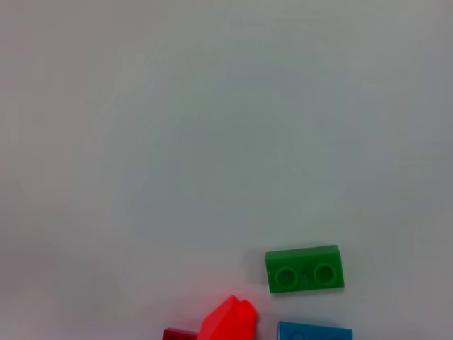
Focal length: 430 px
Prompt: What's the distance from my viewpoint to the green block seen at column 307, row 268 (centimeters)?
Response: About 17.9cm.

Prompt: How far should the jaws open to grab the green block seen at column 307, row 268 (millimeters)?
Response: Around 17mm across.

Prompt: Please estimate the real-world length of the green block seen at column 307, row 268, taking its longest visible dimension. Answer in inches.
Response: Roughly 1.2in.

